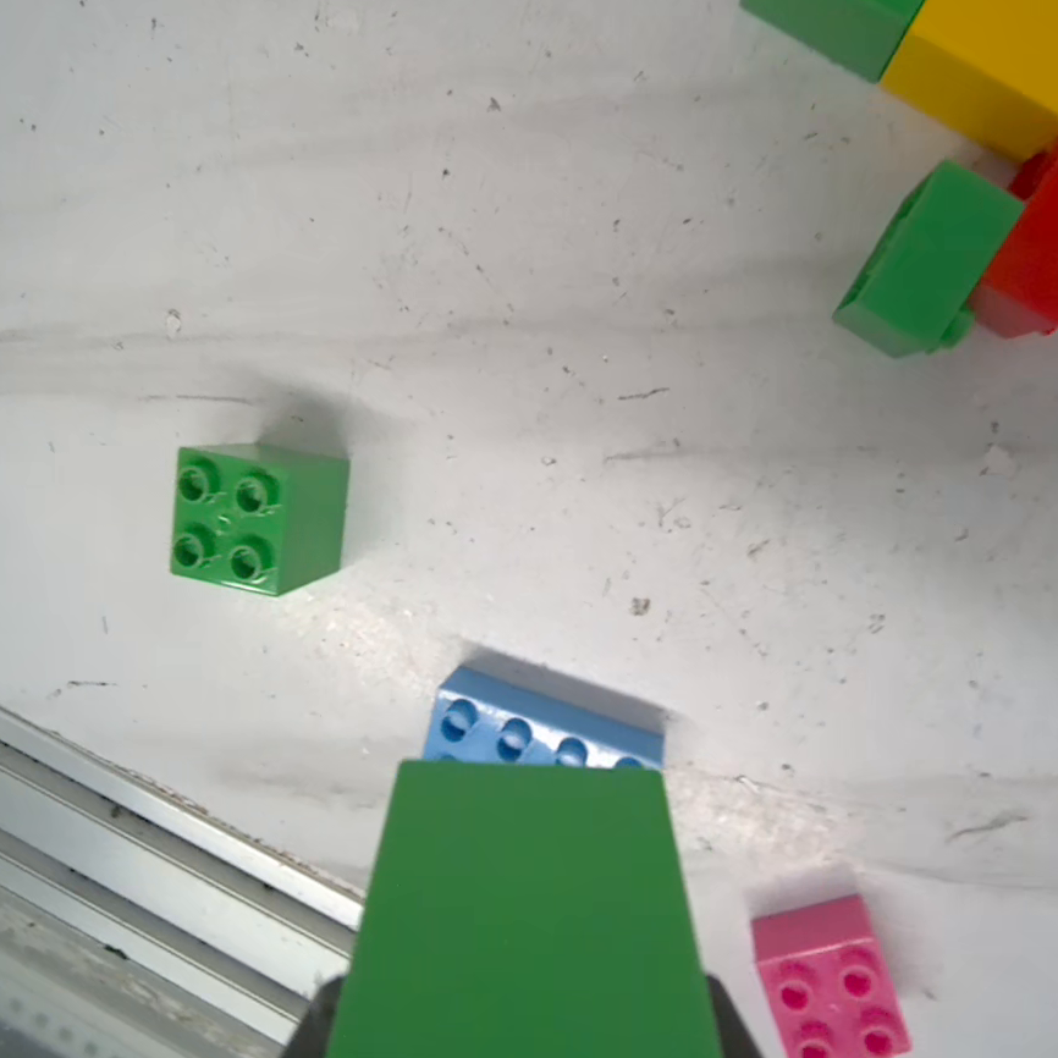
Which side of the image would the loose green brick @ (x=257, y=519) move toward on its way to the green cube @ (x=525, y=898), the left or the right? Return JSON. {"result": "right"}
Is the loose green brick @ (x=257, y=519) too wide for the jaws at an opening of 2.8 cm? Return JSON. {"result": true}
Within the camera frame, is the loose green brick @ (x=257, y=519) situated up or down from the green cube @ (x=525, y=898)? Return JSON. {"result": "up"}
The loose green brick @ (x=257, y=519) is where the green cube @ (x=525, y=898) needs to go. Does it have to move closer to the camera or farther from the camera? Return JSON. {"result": "farther"}
